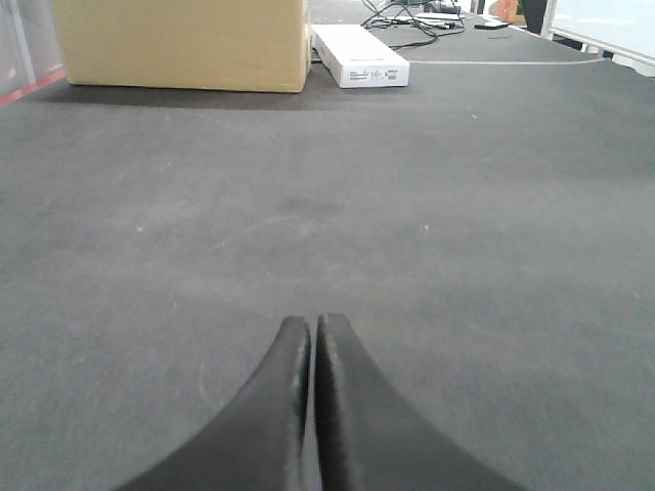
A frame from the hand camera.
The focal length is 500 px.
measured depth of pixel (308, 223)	51.0 centimetres
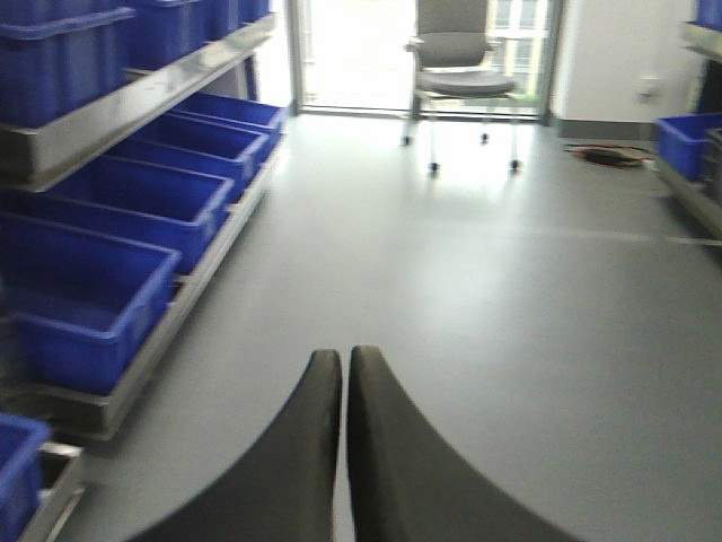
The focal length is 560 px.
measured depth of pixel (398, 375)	154.3 centimetres
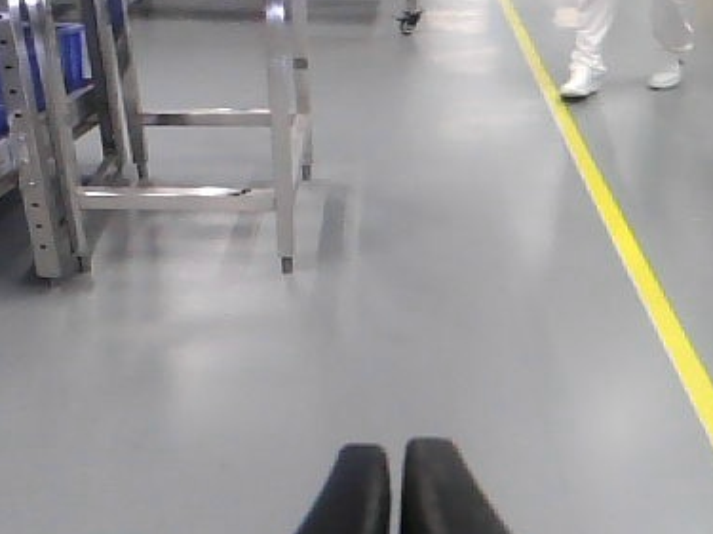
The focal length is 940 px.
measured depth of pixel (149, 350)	188.7 centimetres
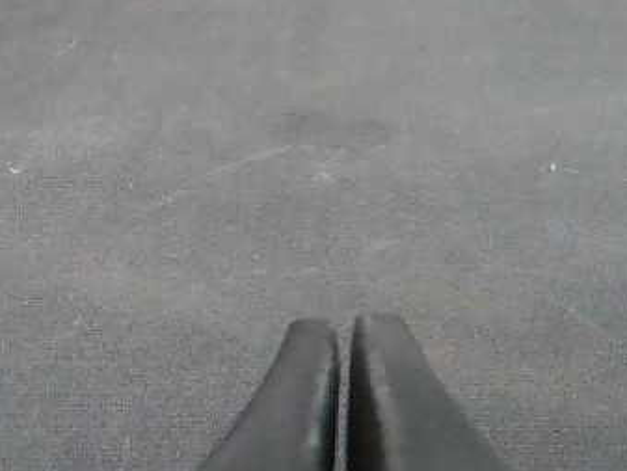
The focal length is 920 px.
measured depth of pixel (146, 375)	35.5 centimetres
